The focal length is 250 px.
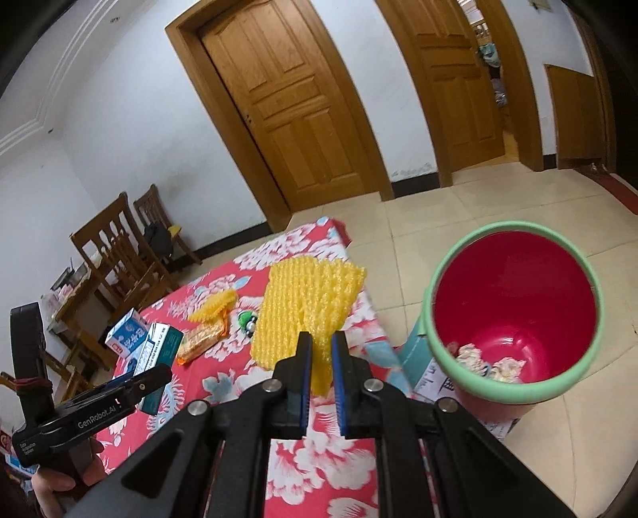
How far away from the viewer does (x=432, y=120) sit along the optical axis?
3.975ft

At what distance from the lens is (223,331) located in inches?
12.63

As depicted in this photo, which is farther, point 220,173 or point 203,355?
point 220,173

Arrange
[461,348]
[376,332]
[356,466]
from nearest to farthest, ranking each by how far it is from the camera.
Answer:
[356,466] < [376,332] < [461,348]

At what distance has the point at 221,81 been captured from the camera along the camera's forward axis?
4.414ft

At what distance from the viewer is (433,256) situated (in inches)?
42.41

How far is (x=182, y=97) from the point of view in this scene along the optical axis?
122.3 centimetres

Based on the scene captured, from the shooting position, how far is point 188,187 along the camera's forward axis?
174.9cm

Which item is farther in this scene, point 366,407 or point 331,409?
point 331,409

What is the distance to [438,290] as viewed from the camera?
0.961 ft

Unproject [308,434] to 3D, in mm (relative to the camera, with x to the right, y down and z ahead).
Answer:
(-10, 136, 180)

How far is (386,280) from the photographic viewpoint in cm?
109.4

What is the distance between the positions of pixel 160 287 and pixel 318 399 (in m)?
1.30

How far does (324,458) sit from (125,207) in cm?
136.6

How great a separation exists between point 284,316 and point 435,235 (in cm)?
122.9

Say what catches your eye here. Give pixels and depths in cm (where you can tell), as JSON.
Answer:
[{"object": "bin", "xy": [514, 315], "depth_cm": 35.2}, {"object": "desk", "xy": [247, 383]}]

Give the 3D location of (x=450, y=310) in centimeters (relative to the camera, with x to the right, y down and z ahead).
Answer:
(20.6, 5.4, 34.5)

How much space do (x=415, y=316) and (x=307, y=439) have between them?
2.630ft
